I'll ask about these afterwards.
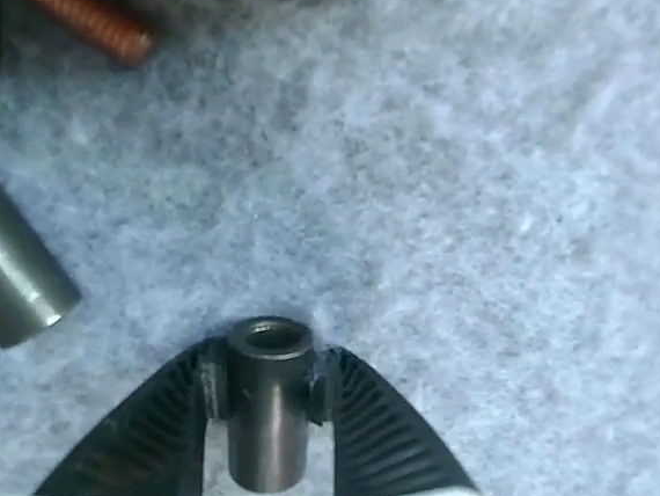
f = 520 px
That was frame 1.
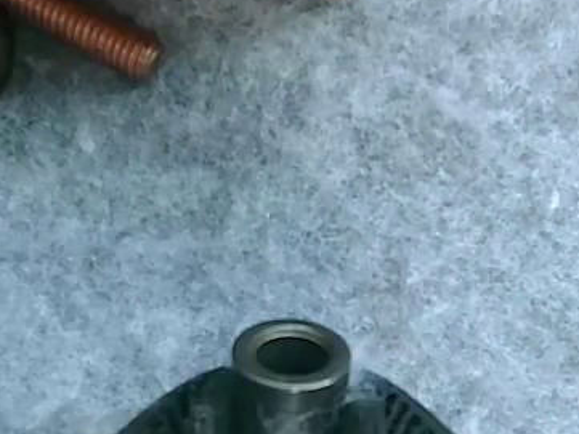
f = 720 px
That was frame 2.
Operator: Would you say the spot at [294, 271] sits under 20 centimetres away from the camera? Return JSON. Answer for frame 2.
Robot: {"result": true}
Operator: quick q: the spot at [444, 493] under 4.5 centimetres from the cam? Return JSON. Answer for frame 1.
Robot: {"result": false}
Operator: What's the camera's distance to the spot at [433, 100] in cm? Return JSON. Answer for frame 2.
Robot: {"result_cm": 12.6}
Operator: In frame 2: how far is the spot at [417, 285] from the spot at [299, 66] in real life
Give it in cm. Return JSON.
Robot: {"result_cm": 4.4}
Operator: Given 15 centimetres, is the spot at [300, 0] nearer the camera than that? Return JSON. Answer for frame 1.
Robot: {"result": true}
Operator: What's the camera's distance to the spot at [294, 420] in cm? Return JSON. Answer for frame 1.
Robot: {"result_cm": 11.0}
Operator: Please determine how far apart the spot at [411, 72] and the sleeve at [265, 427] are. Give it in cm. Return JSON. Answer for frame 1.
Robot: {"result_cm": 7.7}
